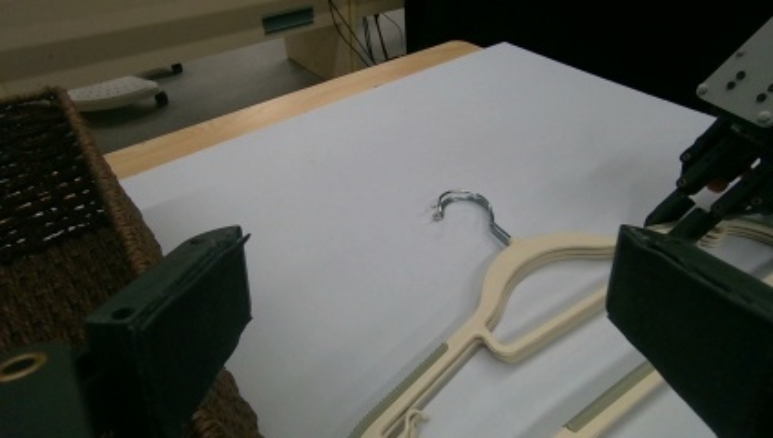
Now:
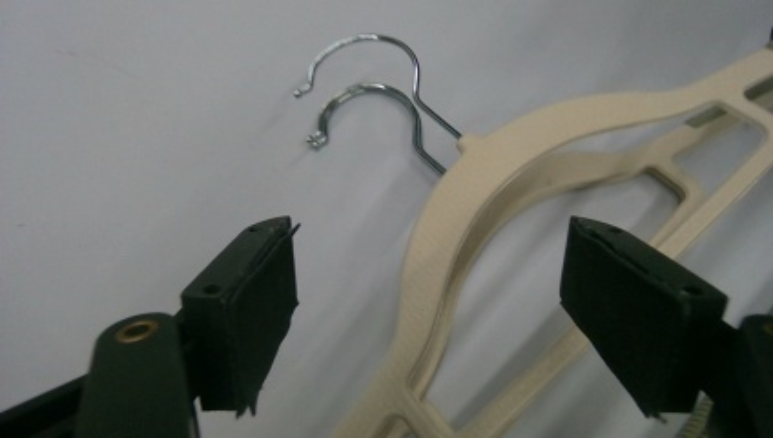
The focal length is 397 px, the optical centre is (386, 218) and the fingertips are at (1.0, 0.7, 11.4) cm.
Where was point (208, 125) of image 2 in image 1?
[379, 203]
